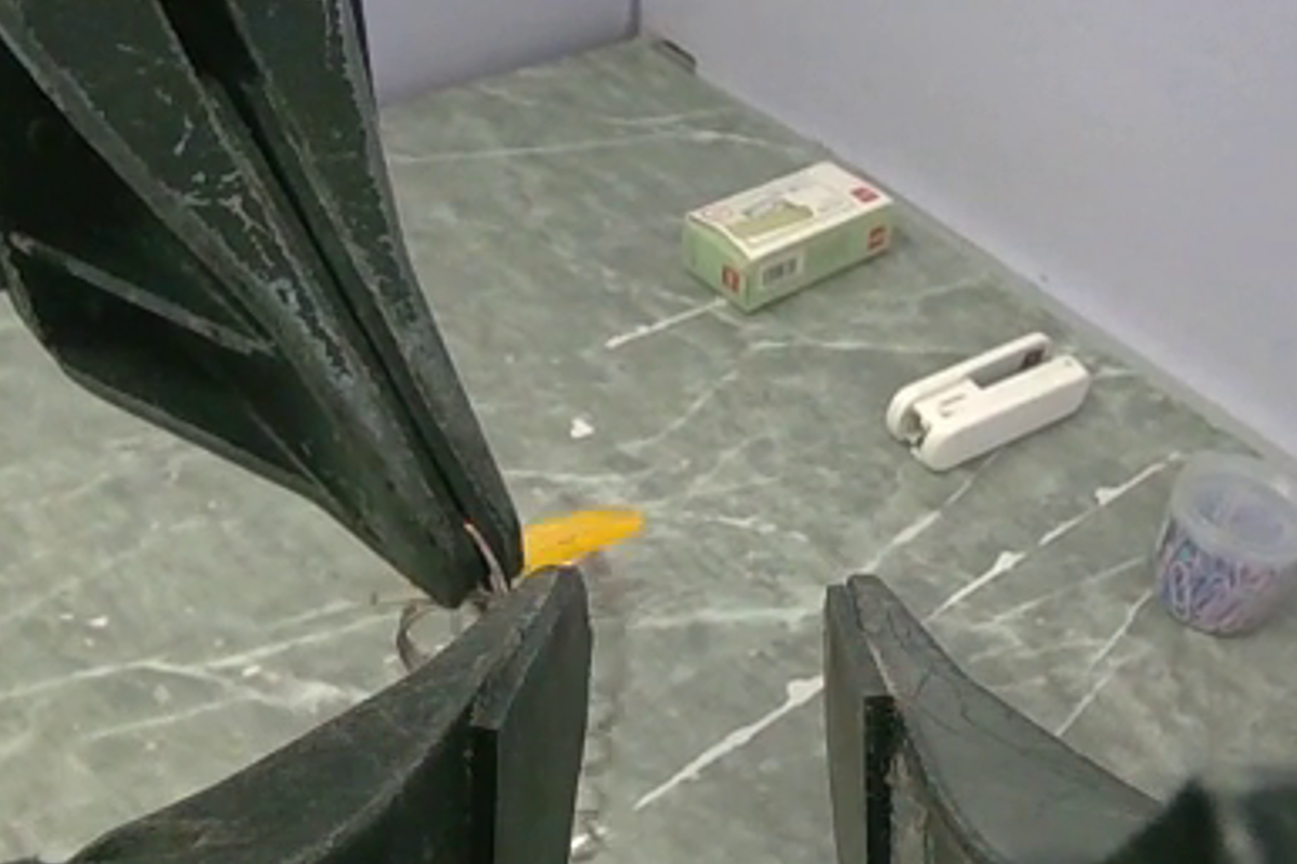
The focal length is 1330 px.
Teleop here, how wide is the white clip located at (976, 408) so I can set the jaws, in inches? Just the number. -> 1.7
